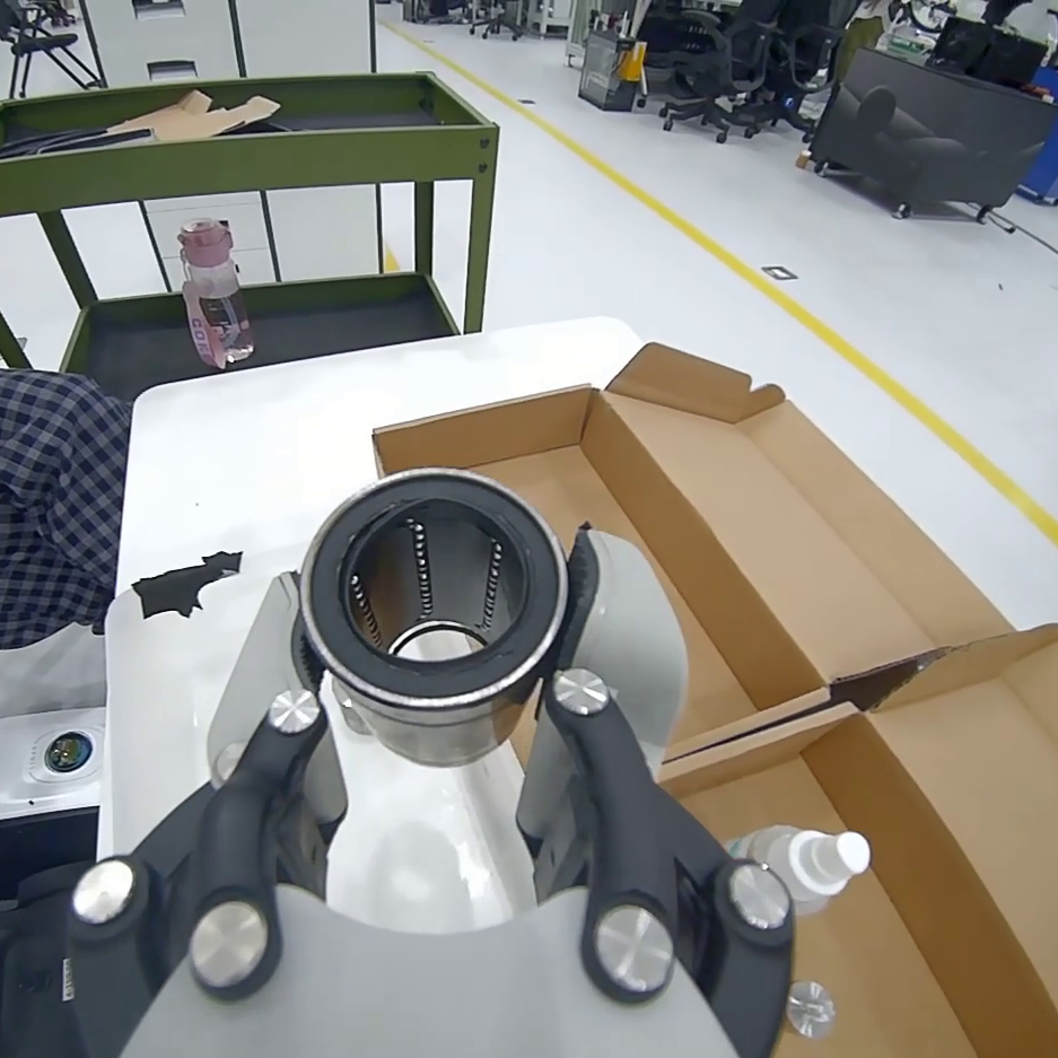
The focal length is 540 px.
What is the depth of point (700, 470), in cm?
45.1
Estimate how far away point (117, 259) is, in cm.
198.9
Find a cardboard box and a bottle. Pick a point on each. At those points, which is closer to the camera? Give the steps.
Cardboard box: at (1008, 970), depth ≈ 23.7 cm
Bottle: at (220, 329), depth ≈ 89.2 cm
Compare the depths: 23.7 < 89.2
Closer: cardboard box
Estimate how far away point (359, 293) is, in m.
1.023
